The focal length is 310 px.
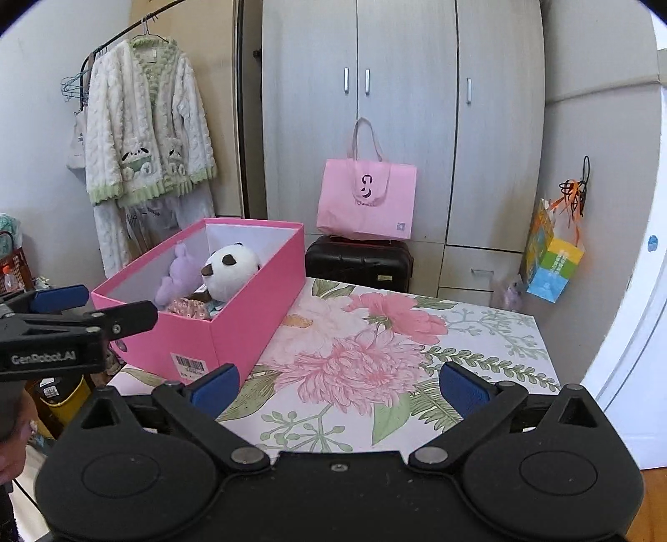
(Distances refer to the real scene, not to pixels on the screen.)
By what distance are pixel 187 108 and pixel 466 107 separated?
104.0cm

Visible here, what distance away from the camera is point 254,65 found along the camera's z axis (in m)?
1.09

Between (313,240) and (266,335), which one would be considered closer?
(266,335)

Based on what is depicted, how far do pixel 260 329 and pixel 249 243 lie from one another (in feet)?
0.72

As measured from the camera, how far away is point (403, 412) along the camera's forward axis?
31.6 cm

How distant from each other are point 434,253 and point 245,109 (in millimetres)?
1015

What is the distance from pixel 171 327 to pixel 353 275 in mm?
771

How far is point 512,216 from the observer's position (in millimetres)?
1040

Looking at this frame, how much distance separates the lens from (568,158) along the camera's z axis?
72.6 centimetres

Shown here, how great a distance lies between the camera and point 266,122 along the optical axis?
100.7 cm

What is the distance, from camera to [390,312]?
480 mm

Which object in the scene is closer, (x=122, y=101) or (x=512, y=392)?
(x=512, y=392)

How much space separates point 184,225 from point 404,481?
4.715 feet

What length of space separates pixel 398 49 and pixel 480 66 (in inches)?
11.55

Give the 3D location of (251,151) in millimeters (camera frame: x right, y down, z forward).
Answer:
(-389, -643, 1253)

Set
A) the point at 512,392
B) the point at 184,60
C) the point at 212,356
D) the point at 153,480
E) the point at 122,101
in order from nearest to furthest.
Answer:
the point at 153,480
the point at 512,392
the point at 212,356
the point at 122,101
the point at 184,60

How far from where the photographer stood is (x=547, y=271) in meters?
0.71

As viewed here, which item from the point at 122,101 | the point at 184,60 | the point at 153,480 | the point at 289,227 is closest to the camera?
the point at 153,480

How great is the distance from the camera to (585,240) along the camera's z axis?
2.072 feet

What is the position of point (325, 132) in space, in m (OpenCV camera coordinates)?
(-0.044, -0.579, 1.001)

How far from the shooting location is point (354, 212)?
100.0 cm

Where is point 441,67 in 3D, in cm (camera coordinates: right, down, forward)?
(35.6, -78.1, 81.3)

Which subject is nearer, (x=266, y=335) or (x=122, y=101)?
(x=266, y=335)
